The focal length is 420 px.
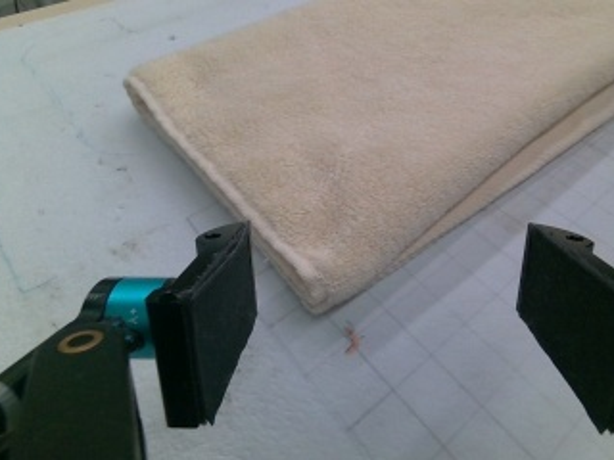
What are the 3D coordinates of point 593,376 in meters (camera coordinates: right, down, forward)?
(0.054, 0.028, 0.073)

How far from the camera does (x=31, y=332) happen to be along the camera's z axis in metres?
0.169

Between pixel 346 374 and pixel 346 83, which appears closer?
pixel 346 374

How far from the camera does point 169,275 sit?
182 mm

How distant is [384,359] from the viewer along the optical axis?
0.494 feet

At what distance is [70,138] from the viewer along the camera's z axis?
246mm

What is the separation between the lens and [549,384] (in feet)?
0.459

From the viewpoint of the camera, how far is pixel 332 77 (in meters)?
0.228

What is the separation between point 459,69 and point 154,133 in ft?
0.576

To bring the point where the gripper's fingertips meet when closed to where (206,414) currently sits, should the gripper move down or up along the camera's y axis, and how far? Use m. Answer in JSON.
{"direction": "down", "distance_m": 0.026}

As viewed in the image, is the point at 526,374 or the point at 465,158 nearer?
the point at 526,374

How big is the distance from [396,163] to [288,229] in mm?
55

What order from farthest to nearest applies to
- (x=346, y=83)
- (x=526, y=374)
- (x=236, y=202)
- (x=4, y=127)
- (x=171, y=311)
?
(x=4, y=127) > (x=346, y=83) > (x=236, y=202) > (x=526, y=374) > (x=171, y=311)

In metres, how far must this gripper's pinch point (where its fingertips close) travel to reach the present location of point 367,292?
0.060

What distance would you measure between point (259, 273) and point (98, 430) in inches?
5.06

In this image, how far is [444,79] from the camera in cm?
21.9

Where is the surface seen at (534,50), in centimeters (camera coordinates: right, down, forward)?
(13.4, -10.6, 23.2)

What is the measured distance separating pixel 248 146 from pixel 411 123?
0.079m

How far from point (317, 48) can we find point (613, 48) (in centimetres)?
17.4

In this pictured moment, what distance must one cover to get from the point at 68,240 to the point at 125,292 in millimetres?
137

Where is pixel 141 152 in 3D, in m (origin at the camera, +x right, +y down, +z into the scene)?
(-0.089, -0.042, 0.235)

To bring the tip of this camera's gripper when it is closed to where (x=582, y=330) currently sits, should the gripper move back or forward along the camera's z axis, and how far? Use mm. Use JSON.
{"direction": "back", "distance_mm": 35}

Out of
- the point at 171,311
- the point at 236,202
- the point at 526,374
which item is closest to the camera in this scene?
the point at 171,311

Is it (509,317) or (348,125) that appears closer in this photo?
(509,317)

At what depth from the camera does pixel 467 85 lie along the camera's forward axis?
0.214 m

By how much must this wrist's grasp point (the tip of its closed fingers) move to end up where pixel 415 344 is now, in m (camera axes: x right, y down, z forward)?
(0.020, 0.035, 0.041)

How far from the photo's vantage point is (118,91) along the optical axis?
0.276 meters
